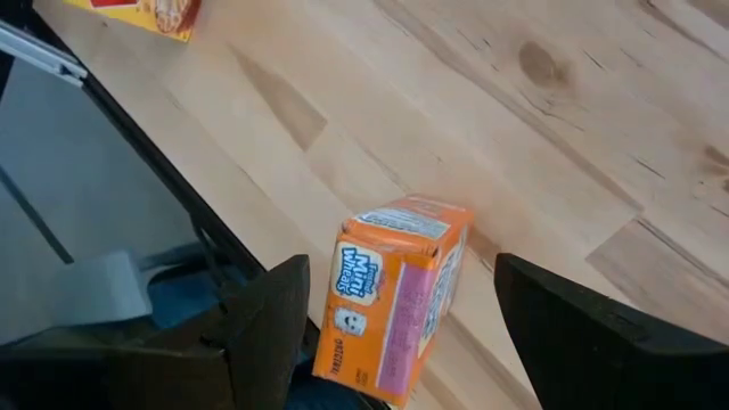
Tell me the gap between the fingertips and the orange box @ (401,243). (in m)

The orange box @ (401,243) is 0.032 metres away.

